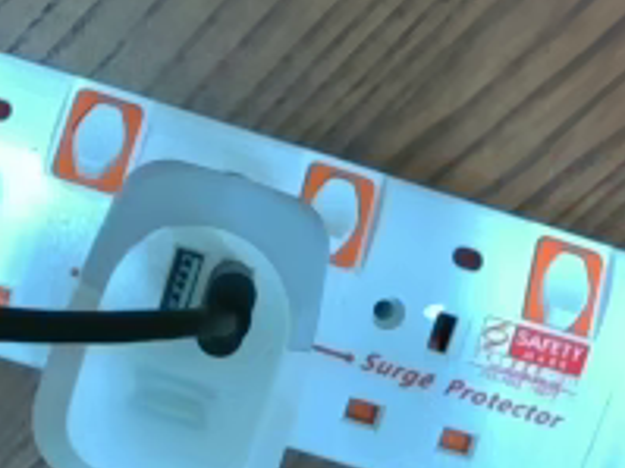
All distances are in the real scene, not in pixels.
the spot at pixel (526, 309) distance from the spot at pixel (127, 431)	9.5cm.
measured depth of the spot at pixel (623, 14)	26.2cm.
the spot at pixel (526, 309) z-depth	23.4cm.
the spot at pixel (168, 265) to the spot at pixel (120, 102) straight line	5.3cm.
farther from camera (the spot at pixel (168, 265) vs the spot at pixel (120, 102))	The spot at pixel (120, 102).
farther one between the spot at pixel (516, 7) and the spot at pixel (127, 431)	The spot at pixel (516, 7).
